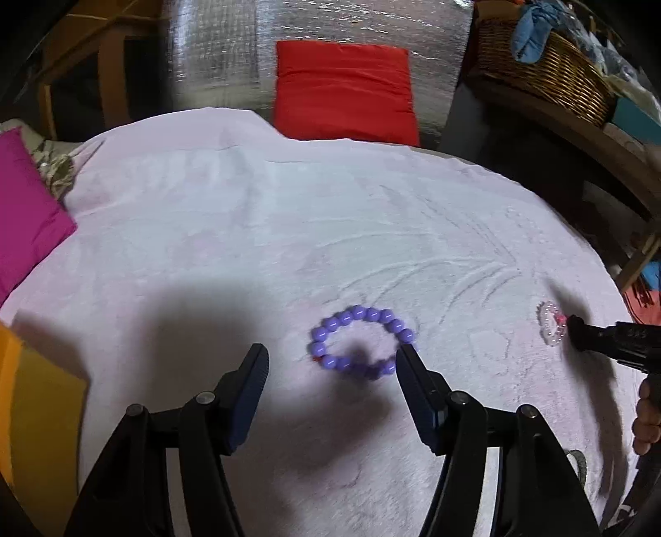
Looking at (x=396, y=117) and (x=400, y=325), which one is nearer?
(x=400, y=325)

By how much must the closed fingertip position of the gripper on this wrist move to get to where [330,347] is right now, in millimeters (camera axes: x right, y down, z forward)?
(1, 4, 21)

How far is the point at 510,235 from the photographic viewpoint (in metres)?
0.266

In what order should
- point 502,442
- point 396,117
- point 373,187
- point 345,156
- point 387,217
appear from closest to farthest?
point 502,442 → point 387,217 → point 373,187 → point 345,156 → point 396,117

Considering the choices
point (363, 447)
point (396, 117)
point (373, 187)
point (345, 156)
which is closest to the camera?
point (363, 447)

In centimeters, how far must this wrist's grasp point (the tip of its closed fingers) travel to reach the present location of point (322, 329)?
2.6

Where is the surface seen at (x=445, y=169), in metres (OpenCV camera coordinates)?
(0.210, -0.208, 0.392)

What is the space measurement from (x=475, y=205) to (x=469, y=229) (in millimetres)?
80

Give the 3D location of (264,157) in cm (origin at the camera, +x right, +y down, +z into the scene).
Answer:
(-9.6, -18.6, 33.0)

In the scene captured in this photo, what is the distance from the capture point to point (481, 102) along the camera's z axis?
647mm

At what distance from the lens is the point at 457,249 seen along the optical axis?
0.226 meters

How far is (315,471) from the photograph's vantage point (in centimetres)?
10.5

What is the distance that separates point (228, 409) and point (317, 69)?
762mm

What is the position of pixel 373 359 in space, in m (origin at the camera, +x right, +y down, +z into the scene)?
(0.027, 0.045, 0.148)

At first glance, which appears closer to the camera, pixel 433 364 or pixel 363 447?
pixel 363 447

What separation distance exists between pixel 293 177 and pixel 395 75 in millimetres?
571

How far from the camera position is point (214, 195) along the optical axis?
0.876ft

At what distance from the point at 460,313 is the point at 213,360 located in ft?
0.574

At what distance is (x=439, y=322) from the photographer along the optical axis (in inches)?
6.58

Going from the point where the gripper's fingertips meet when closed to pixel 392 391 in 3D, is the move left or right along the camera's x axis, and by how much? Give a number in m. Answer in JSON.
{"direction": "right", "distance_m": 0.037}

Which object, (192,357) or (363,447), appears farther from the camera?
(192,357)

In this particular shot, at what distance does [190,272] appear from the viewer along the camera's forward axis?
18.4cm

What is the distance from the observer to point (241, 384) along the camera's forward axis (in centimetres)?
8.3

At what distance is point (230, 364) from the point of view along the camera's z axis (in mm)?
140

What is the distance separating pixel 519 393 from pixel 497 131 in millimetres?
1059

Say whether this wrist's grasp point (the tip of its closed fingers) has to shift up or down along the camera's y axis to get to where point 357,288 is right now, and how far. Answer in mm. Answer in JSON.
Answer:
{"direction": "up", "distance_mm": 32}

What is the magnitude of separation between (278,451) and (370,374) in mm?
69
